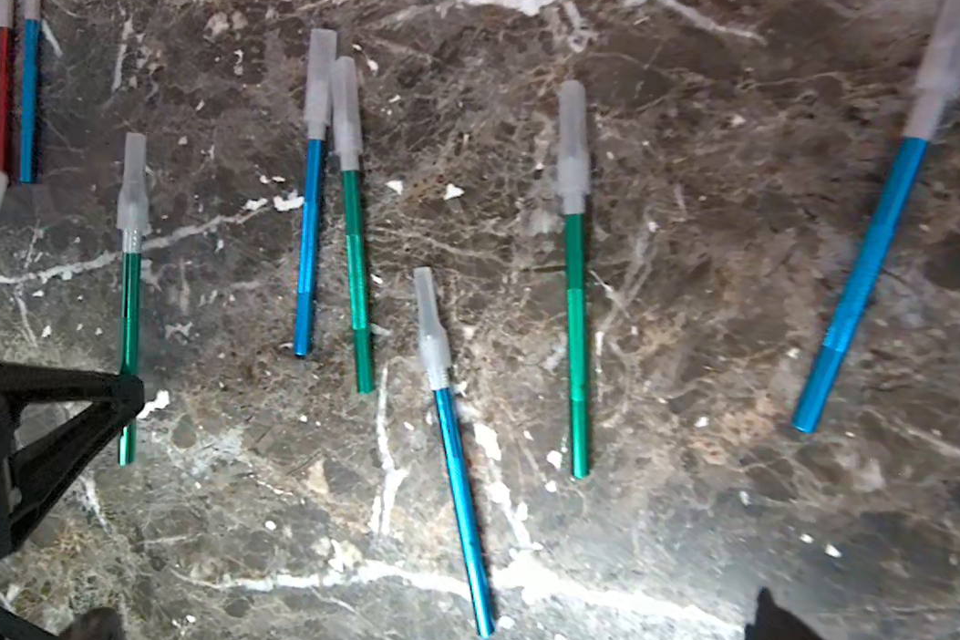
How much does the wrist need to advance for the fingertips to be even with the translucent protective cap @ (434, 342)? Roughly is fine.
16 cm
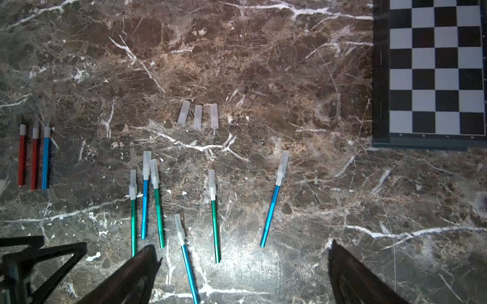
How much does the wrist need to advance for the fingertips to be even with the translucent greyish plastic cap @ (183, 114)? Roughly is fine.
24 cm
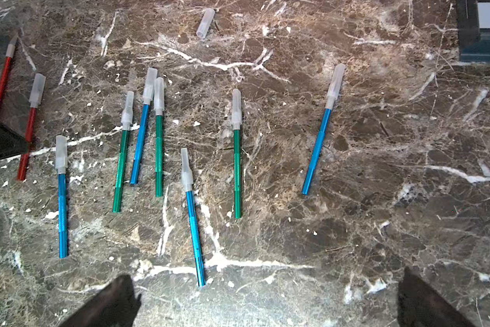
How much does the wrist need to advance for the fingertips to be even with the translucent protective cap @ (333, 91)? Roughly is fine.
23 cm
